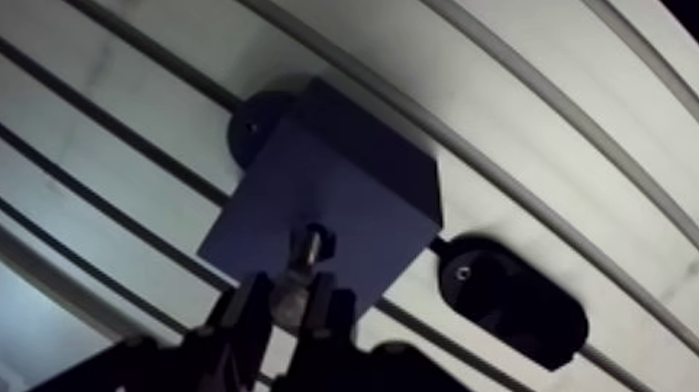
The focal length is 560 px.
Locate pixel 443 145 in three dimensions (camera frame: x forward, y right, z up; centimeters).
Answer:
(27.8, 4.7, 2.5)

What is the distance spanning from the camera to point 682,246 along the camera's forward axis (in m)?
0.280

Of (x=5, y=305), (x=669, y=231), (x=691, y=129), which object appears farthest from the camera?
(x=5, y=305)

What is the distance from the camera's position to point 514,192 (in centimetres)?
28.7

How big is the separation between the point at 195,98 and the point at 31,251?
0.171m

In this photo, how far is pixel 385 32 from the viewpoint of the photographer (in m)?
0.253

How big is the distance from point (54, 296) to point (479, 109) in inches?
11.41

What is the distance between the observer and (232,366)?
5.21 inches

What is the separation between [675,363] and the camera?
315 mm

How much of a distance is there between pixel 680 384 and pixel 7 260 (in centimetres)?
47.2

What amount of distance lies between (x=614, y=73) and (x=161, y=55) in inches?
9.03

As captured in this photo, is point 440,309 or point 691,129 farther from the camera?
point 440,309

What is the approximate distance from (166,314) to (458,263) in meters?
0.187

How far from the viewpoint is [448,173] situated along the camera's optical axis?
11.01 inches

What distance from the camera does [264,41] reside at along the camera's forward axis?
261mm

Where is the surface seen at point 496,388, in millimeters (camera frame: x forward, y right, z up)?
(337, 95, -124)

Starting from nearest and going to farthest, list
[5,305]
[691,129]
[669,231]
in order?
[691,129]
[669,231]
[5,305]

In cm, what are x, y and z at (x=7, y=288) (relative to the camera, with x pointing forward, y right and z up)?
(33.1, -23.9, -5.9)

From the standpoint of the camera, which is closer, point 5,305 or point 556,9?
point 556,9

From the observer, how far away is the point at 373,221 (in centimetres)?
21.6

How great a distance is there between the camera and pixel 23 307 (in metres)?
0.335

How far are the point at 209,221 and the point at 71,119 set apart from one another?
10.1 centimetres

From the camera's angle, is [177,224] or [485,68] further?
[177,224]
